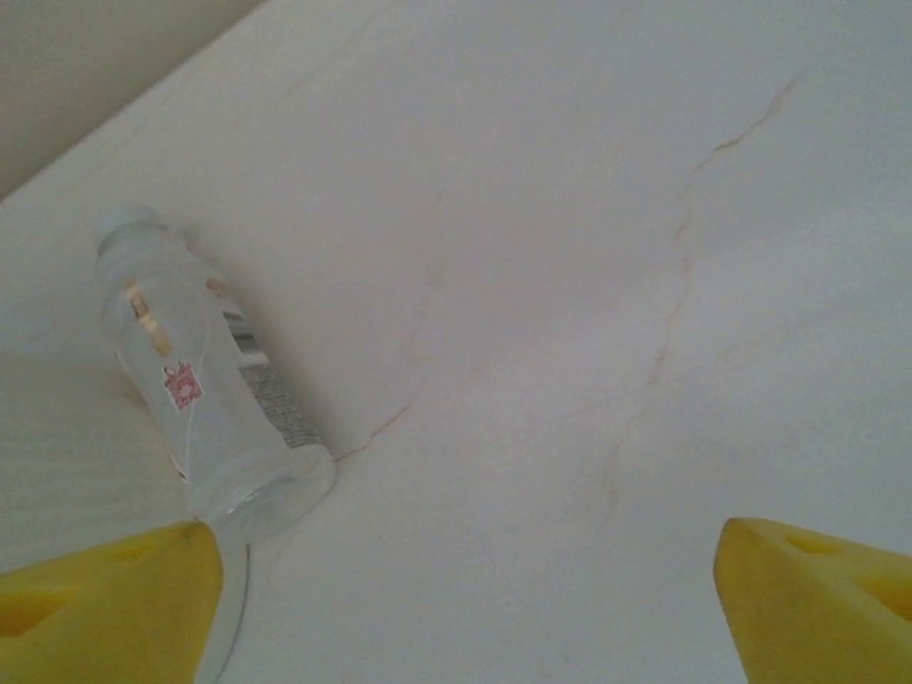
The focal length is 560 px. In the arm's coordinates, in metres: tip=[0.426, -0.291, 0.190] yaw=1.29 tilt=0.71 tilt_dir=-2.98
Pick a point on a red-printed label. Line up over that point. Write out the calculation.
Red-printed label: pixel (181, 384)
Where the gripper would land: (595, 483)
Error right in the picture ≈ -0.179 m
Error up in the picture ≈ 0.046 m
Picture right, in the arm's axes = (cos(yaw), sin(yaw)) = (cos(1.29), sin(1.29)) = (0.277, 0.961)
Picture up, in the arm's axes = (-sin(yaw), cos(yaw)) = (-0.961, 0.277)
Move = error right · picture right + error up · picture up = -0.179 · (0.277, 0.961) + 0.046 · (-0.961, 0.277) = (-0.094, -0.159) m
New position = tip + move = (0.426, -0.291) + (-0.094, -0.159) = (0.332, -0.450) m
Distance to move = √((-0.094)² + (-0.159)²) = 0.185 m
Lined up to begin with (within 0.02 m)? 0.185 ≥ 0.02, so no
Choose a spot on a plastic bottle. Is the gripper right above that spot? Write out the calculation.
Plastic bottle: pixel (254, 469)
Where the gripper would land: (595, 483)
Error right in the picture ≈ -0.137 m
Error up in the picture ≈ 0.007 m
Picture right, in the arm's axes = (cos(yaw), sin(yaw)) = (cos(1.29), sin(1.29)) = (0.277, 0.961)
Picture up, in the arm's axes = (-sin(yaw), cos(yaw)) = (-0.961, 0.277)
Move = error right · picture right + error up · picture up = -0.137 · (0.277, 0.961) + 0.007 · (-0.961, 0.277) = (-0.045, -0.130) m
New position = tip + move = (0.426, -0.291) + (-0.045, -0.130) = (0.381, -0.421) m
Distance to move = √((-0.045)² + (-0.130)²) = 0.138 m
Lined up (within 0.02 m)? 0.138 ≥ 0.02, so no
